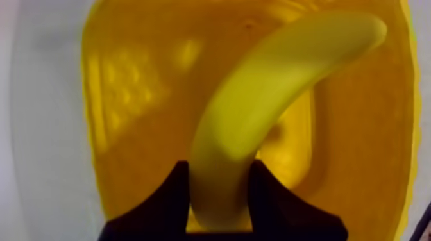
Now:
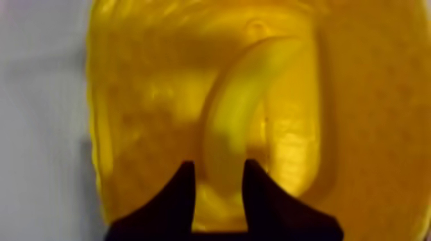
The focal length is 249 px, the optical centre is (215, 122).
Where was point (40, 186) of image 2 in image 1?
[56, 172]
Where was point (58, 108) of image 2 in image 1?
[71, 102]
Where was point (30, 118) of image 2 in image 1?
[46, 111]
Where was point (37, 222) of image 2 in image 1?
[55, 204]
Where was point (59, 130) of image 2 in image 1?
[72, 123]
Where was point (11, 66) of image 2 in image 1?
[26, 63]
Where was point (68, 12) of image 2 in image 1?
[75, 12]
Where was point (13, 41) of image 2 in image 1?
[26, 39]
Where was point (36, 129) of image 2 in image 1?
[51, 121]
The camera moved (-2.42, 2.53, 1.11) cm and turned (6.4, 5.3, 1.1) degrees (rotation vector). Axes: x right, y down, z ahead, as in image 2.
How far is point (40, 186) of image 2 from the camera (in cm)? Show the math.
Match in image 1: (56, 172)
Lens distortion: too large to triangulate
Estimated depth ≈ 25.5 cm
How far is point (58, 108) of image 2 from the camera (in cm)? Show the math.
Match in image 1: (71, 102)
Lens distortion: too large to triangulate
Estimated depth ≈ 24.8 cm
